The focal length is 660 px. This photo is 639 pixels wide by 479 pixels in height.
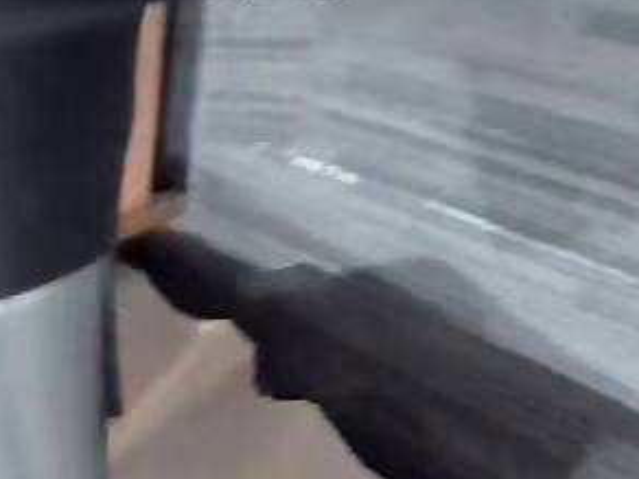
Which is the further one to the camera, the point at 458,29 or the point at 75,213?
the point at 458,29

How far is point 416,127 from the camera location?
0.707 metres

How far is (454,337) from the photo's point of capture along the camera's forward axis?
29.77 inches

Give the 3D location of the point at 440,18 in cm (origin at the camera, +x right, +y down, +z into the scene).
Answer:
(12.2, -22.2, 65.4)

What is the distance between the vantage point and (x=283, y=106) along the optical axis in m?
0.789

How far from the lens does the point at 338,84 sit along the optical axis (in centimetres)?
74.1

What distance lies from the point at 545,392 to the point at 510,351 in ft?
0.164

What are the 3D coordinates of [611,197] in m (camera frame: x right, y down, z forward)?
(0.261, -0.040, 0.625)

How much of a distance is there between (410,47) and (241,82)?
0.767ft

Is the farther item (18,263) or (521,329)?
(521,329)

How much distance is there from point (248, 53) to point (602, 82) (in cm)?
40.1

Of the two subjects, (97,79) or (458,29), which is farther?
(458,29)

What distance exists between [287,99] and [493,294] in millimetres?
318

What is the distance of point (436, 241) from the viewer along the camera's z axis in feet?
2.409

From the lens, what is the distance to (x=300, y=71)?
76.1 centimetres

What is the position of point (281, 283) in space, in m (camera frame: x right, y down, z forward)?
(-0.052, 0.055, 0.872)

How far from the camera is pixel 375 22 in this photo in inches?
27.26

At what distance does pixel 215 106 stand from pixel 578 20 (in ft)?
1.472

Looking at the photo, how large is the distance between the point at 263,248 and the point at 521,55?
405 millimetres

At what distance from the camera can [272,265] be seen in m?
0.871

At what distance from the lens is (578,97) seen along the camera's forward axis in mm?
610
